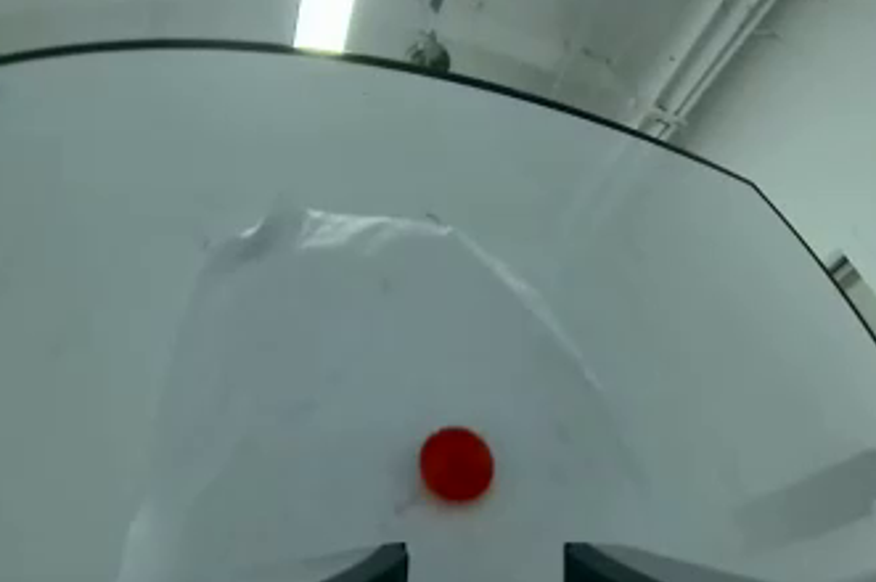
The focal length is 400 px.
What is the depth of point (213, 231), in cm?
17.0
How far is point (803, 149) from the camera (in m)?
1.453
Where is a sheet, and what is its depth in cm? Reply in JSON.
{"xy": [334, 392], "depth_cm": 15.1}
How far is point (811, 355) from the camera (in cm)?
35.3
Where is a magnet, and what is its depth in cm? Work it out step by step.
Position in the image: (456, 466)
Opposite edges: (456, 427), (456, 503)
Size in pixels = 503 - 427 = 76 px
Actual size ≈ 2.9 cm
Depth = focal length × actual size / size in pixels = 400 × 2.9 / 76 = 15.3 cm
